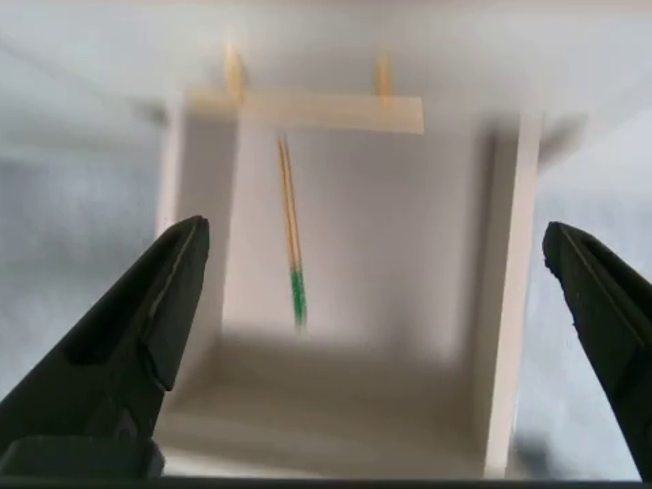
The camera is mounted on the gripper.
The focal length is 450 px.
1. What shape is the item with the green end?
Long, thin and straight
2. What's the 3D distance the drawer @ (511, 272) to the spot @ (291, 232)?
The vector from the drawer @ (511, 272) to the spot @ (291, 232) has a length of 28.0cm.
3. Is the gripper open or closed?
Open
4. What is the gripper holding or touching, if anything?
The gripper isn't holding anything between its fingers.
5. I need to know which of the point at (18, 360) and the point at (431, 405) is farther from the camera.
Between the point at (18, 360) and the point at (431, 405), the greater distance from the camera belongs to the point at (18, 360).
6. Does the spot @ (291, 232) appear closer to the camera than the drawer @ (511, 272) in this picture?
no
